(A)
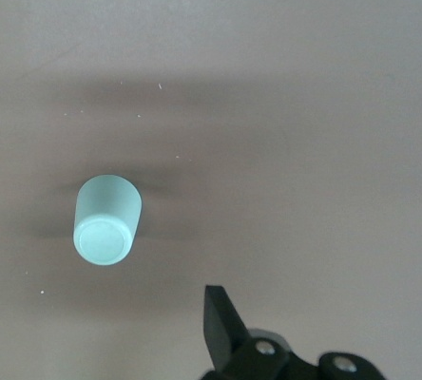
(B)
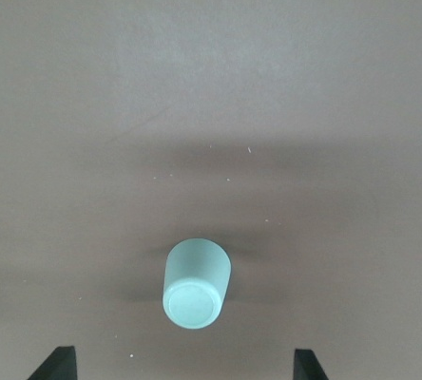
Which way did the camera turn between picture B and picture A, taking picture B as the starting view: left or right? right
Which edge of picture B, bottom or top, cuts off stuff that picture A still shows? bottom
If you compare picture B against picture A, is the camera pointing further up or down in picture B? up
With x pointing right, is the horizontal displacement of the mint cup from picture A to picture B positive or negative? positive
